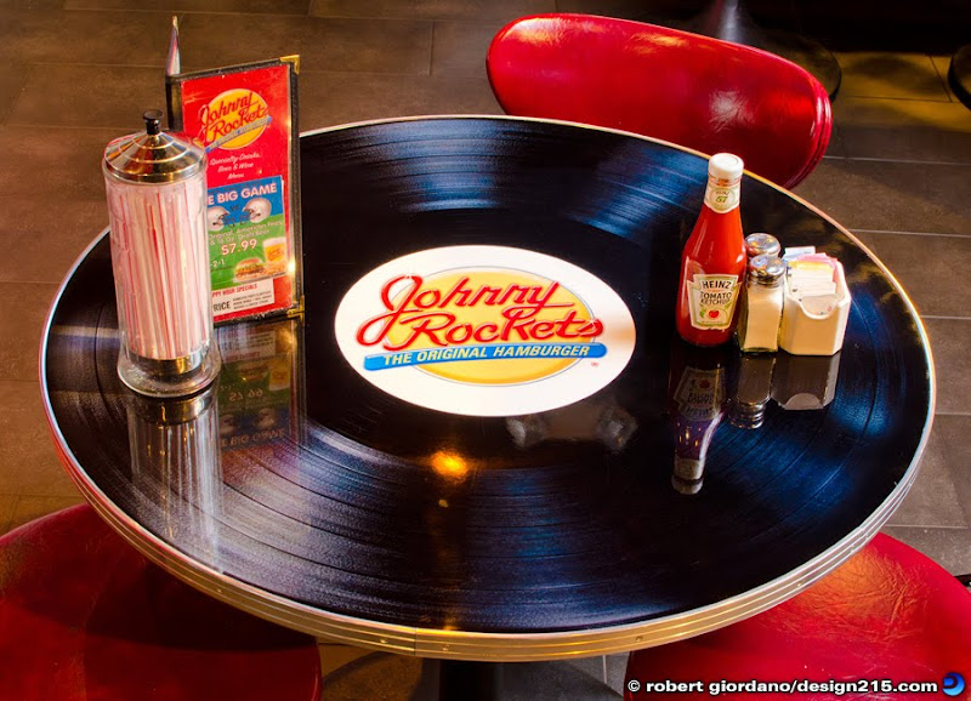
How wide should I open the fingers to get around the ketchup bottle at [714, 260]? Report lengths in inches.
Around 2.4 in
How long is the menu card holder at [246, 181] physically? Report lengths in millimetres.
Around 242 mm
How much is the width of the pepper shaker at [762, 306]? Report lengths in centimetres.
Around 3.7 cm
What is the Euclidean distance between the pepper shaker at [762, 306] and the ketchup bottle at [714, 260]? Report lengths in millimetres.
Around 69 mm
